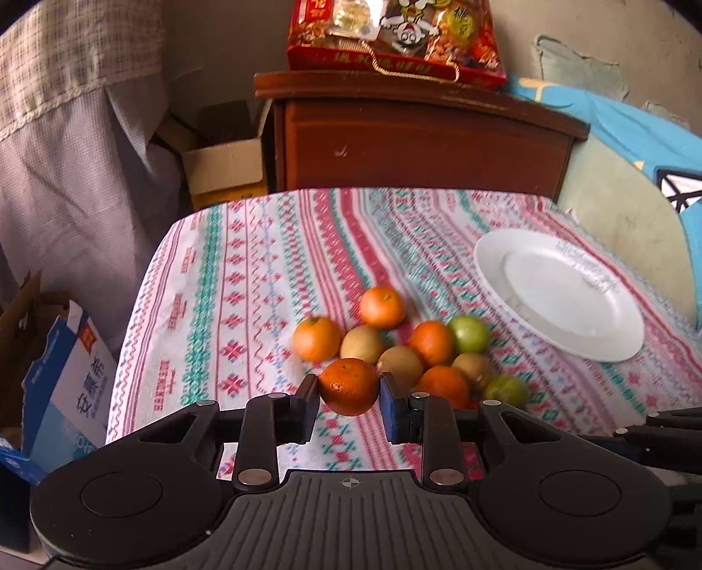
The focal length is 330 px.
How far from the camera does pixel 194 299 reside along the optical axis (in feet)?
0.823

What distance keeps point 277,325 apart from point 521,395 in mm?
173

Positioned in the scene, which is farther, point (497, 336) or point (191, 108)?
point (191, 108)

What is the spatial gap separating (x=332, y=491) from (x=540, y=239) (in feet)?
1.269

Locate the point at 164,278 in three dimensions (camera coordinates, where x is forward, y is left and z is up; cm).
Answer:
(26.7, 17.4, 2.3)

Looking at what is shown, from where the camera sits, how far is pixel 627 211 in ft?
1.112

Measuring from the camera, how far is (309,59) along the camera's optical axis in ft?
1.448

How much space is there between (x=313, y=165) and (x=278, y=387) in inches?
10.56

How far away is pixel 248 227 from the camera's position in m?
0.335

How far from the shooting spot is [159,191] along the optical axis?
16.01 inches

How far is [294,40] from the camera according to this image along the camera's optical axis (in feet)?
1.327

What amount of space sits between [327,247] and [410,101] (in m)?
0.200

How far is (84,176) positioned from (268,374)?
1.249 ft

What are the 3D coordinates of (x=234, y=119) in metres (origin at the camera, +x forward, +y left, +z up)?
(0.629, 0.269, 0.420)

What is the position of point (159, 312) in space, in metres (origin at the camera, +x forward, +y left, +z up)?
(0.234, 0.157, -0.008)

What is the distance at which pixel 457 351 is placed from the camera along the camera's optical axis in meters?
0.209

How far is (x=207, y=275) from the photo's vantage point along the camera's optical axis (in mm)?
276

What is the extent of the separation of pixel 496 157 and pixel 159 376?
465mm

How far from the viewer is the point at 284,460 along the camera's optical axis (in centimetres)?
15.9

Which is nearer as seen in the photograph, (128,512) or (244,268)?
(128,512)

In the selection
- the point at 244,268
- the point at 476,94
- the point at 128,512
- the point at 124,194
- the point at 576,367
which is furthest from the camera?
the point at 124,194

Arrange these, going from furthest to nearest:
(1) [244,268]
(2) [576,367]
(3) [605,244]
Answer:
(3) [605,244] > (1) [244,268] > (2) [576,367]

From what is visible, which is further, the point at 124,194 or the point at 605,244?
the point at 605,244
